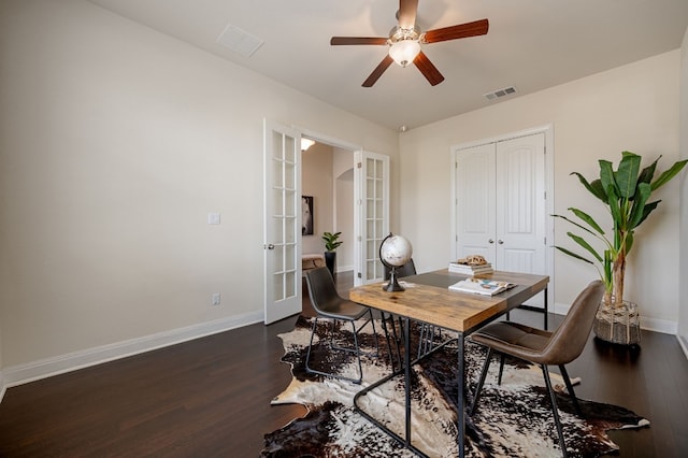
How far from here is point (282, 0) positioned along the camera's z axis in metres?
2.27

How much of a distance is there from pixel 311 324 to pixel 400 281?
5.45 feet

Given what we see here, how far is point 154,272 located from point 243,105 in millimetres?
2048

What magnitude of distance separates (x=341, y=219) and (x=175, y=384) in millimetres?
5816

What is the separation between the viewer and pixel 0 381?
1.95 metres

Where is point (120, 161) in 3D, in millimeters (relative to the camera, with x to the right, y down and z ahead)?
(-1962, -591, 2479)

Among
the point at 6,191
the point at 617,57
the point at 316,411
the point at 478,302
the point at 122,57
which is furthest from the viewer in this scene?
the point at 617,57

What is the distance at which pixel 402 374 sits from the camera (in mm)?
2133

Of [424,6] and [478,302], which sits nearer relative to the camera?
[478,302]

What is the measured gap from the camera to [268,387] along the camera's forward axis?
2014 millimetres

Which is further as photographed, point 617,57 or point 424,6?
point 617,57

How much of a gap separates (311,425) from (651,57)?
485 centimetres

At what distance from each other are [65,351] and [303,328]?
6.57ft

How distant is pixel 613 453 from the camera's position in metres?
1.40

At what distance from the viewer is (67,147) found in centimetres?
224

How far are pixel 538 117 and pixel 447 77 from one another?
1.46 metres

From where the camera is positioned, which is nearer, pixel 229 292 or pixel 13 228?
pixel 13 228

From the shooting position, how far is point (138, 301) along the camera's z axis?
2.58 meters

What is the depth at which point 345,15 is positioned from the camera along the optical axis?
241 cm

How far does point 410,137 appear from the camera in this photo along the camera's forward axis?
17.5ft

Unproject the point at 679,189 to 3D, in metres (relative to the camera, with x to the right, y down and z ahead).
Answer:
(3.43, -0.40, 2.87)

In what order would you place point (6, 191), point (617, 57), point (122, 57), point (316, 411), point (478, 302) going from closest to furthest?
point (478, 302) → point (316, 411) → point (6, 191) → point (122, 57) → point (617, 57)

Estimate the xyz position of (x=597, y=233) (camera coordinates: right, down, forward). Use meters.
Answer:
(3.05, 0.06, 3.40)
